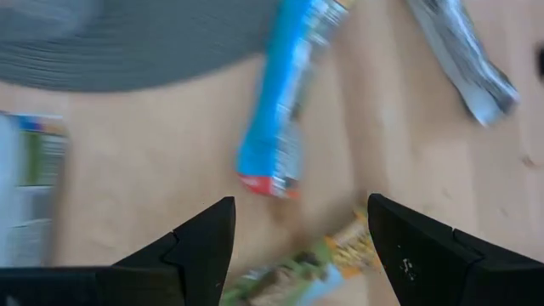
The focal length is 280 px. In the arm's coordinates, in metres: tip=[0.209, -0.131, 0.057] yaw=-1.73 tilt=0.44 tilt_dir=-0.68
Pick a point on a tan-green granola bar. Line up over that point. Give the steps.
Tan-green granola bar: pixel (327, 260)
Spot straight below the gripper: (275, 192)
Error right in the picture ≈ 0.030 m
Error up in the picture ≈ -0.040 m
Picture right, in the arm's axes = (cos(yaw), sin(yaw)) = (cos(-1.73), sin(-1.73)) = (-0.159, -0.987)
Picture up, in the arm's axes = (-sin(yaw), cos(yaw)) = (0.987, -0.159)
Move = error right × picture right + error up × picture up = 0.030 × (-0.159, -0.987) + (-0.040) × (0.987, -0.159) = (-0.044, -0.023) m
Goal = tip + move = (0.209, -0.131) + (-0.044, -0.023) = (0.165, -0.154) m
Length of the move = √((-0.044)² + (-0.023)²) = 0.050 m
Lined up before the move (within 0.02 m)? 0.050 ≥ 0.02, so no
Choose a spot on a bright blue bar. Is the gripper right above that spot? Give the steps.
Bright blue bar: pixel (285, 107)
Spot straight below the gripper: (275, 192)
Error right in the picture ≈ 0.005 m
Error up in the picture ≈ 0.046 m
Picture right, in the arm's axes = (cos(yaw), sin(yaw)) = (cos(-1.73), sin(-1.73)) = (-0.159, -0.987)
Picture up, in the arm's axes = (-sin(yaw), cos(yaw)) = (0.987, -0.159)
Move = error right × picture right + error up × picture up = 0.005 × (-0.159, -0.987) + 0.046 × (0.987, -0.159) = (0.045, -0.012) m
Goal = tip + move = (0.209, -0.131) + (0.045, -0.012) = (0.254, -0.143) m
Length of the move = √(0.045² + (-0.012)²) = 0.047 m
Lined up (within 0.02 m)? 0.047 ≥ 0.02, so no
